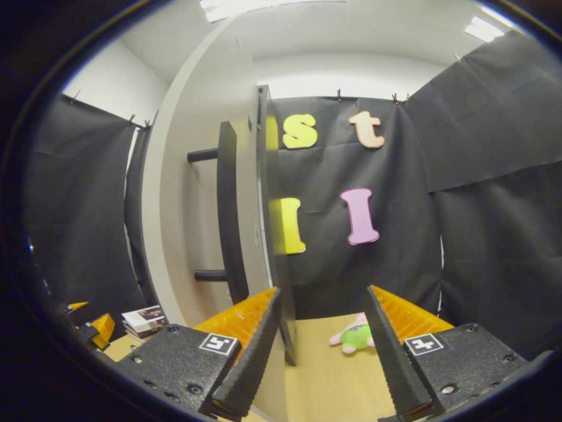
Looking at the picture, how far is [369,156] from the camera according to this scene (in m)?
0.97

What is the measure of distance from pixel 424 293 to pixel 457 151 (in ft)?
2.89

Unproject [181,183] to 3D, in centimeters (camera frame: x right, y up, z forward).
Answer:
(-8.1, 2.5, 14.6)

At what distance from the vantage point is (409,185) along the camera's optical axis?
0.89m

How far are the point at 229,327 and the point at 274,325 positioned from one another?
36 mm

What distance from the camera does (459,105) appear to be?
0.50m

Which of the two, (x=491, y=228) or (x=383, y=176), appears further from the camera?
(x=383, y=176)

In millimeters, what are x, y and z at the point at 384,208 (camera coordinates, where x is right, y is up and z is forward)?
(521, 13, 921)

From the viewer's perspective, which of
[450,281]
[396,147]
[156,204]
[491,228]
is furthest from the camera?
[396,147]

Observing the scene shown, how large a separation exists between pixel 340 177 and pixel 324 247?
1.380 ft

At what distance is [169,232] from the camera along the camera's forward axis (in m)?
0.12

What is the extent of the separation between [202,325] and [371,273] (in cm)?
100.5

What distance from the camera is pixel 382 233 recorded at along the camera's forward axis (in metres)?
0.91

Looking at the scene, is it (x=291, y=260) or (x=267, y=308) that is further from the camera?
(x=291, y=260)

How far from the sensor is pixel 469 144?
51.3 centimetres

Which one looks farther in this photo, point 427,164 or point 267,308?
point 427,164

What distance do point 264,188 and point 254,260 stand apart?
0.623 feet

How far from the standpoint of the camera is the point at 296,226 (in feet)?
3.36

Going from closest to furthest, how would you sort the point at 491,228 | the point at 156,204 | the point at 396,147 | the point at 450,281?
1. the point at 156,204
2. the point at 491,228
3. the point at 450,281
4. the point at 396,147

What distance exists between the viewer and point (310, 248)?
99.1 centimetres

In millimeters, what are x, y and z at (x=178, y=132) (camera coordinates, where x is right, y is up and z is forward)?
(-85, 69, 134)

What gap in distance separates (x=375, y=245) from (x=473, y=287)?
580mm

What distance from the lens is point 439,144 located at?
0.70 meters
